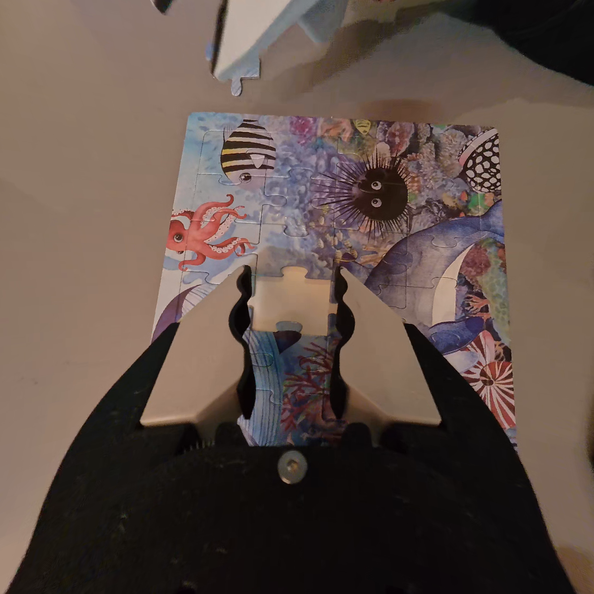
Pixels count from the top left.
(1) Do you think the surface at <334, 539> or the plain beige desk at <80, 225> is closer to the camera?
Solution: surface at <334, 539>
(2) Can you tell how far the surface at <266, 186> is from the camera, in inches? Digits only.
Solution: 6.6
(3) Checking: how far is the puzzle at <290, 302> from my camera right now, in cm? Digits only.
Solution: 15.5
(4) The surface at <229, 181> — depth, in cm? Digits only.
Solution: 16.9
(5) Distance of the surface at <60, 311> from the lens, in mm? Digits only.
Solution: 157
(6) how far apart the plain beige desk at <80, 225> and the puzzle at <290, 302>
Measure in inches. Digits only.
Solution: 5.9
